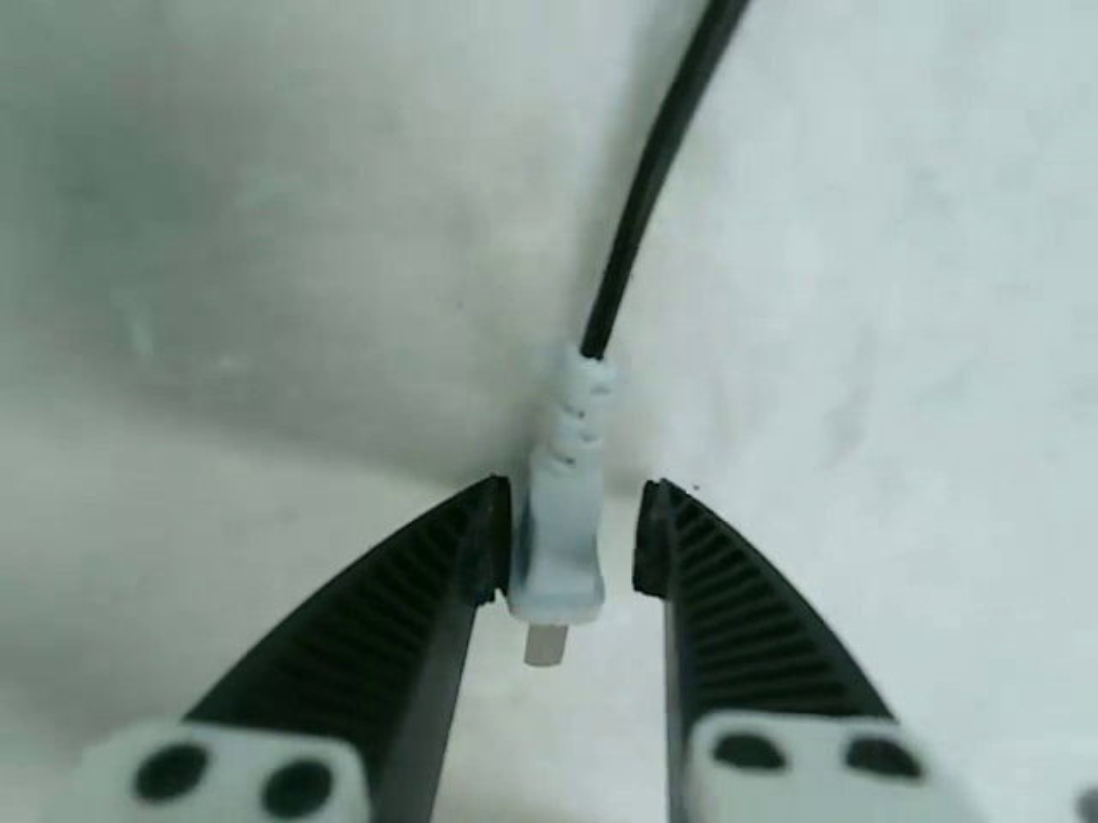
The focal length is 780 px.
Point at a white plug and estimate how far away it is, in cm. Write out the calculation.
Position in the image: (555, 592)
Endpoints: (524, 506), (601, 509)
Size in the image = sqrt((601 - 524)^2 + (509 - 506)^2) = 77 px
Physical size: about 1.3 cm
Depth = focal length * physical size / size in the image = 780 * 1.3 / 77 = 13.2 cm
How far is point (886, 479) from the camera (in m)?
0.131
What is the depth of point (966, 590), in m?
0.150
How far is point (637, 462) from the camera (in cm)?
13.0
